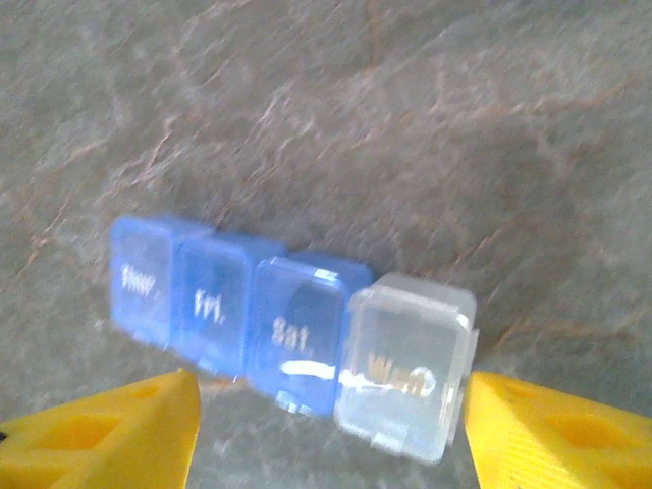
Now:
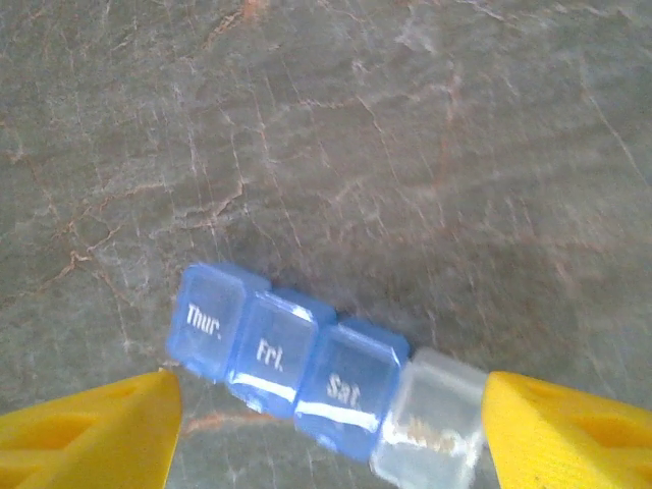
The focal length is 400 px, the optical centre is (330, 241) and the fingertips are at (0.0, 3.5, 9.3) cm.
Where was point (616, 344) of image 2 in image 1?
[631, 228]
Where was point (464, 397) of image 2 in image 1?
[431, 319]
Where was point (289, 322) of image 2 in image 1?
[222, 266]
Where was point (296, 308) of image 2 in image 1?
[229, 248]
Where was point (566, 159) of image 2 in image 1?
out of view
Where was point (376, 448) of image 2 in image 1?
[338, 397]
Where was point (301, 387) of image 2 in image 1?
[247, 339]
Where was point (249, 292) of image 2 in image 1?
[177, 240]
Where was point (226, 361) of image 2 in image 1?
[169, 321]
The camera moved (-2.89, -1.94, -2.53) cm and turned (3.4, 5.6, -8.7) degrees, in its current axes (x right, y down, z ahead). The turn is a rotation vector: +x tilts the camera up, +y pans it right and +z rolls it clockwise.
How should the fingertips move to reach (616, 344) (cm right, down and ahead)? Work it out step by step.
Match in image 1: (631, 228)
Lens distortion: small
Corrected for the turn = (631, 228) rotated by (-3.4, -5.6, 8.7) degrees = (572, 292)
Shift in y = 292 − 344 = -52 px
Pixels from centre = 292 − 241 = 51 px
Depth = (focal length × move down − pixels from centre × move ahead) ÷ shift = (400 × (-1.94) − 51 × (-2.53)) ÷ (-52) = (-776 − (-129.03)) ÷ (-52) = -646.97 ÷ (-52) = 12.4 cm
Right of the camera ≈ 9.0 cm
Down from the camera ≈ 3.3 cm
From the fingertips = (right, down, depth) − fingertips = (9.0, 3.3, 12.4) − (0.0, 3.5, 9.3) = (9.0, -0.2, 3.1) cm
Would closing now pinch that exact spot? no
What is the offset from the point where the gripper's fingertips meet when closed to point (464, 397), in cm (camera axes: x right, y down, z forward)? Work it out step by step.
Match in image 1: (431, 319)
Lens distortion: small
Corrected for the turn = (431, 319) rotated by (-3.4, -5.6, 8.7) degrees = (377, 354)
Shift in x = 377 − 464 = -87 px
Pixels from centre = 377 − 330 = 47 px
Depth = (focal length × move right − pixels from centre × move ahead) ÷ shift = (400 × (-2.89) − 47 × (-2.53)) ÷ (-87) = (-1156 − (-118.91)) ÷ (-87) = -1037.09 ÷ (-87) = 11.9 cm
Right of the camera = (x − centre x) × depth ÷ focal length = (464 − 330) × 11.9 ÷ 400 = 4.0 cm
Down from the camera = (y − centre y) × depth ÷ focal length = (397 − 241) × 11.9 ÷ 400 = 4.6 cm
From the fingertips = (right, down, depth) − fingertips = (4.0, 4.6, 11.9) − (0.0, 3.5, 9.3) = (4.0, 1.1, 2.6) cm
Would closing now pinch that exact spot? no
